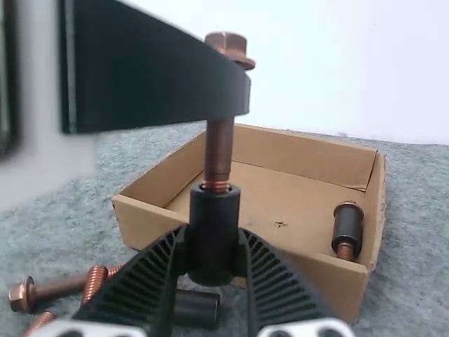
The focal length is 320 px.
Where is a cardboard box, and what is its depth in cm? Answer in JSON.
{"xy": [292, 175], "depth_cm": 29.9}
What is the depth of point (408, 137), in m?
0.380
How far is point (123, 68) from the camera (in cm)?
5.3
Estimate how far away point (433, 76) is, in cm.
34.6
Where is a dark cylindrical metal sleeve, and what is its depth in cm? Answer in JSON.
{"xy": [348, 213], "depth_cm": 22.0}
